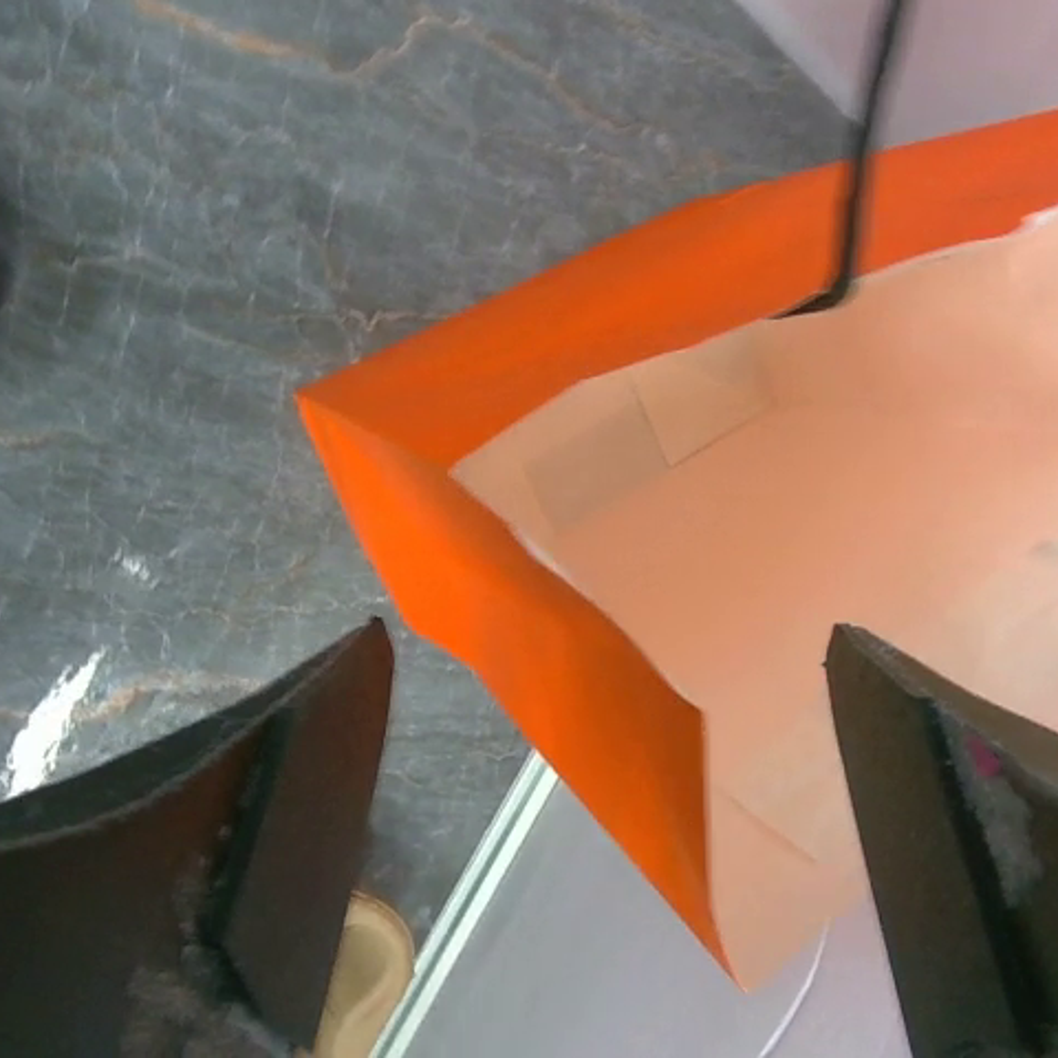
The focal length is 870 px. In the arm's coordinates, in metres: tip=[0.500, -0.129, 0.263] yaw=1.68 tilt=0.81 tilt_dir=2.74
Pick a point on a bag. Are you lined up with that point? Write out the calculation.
Bag: at (627, 486)
Where the gripper would land, going straight down: (346, 490)
Error right in the image ≈ 0.126 m
Error up in the image ≈ -0.005 m
Image right, in the arm's axes = (cos(yaw), sin(yaw)) = (cos(1.68), sin(1.68)) = (-0.109, 0.994)
Image up, in the arm's axes = (-sin(yaw), cos(yaw)) = (-0.994, -0.109)
Move = error right × image right + error up × image up = 0.126 × (-0.109, 0.994) + (-0.005) × (-0.994, -0.109) = (-0.009, 0.126) m
New position = tip + move = (0.500, -0.129) + (-0.009, 0.126) = (0.491, -0.003) m
Distance to move = √((-0.009)² + 0.126²) = 0.126 m
Lined up (within 0.02 m)? 0.126 ≥ 0.02, so no
